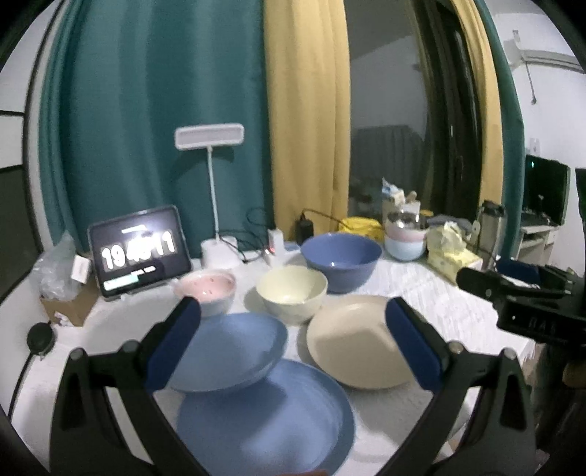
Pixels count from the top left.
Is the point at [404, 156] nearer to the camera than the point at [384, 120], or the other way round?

The point at [384, 120].

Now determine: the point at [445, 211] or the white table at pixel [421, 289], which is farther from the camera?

The point at [445, 211] is deeper.

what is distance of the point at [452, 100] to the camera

Looks like 0.798 m.

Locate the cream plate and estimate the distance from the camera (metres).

[352, 341], 0.312 m

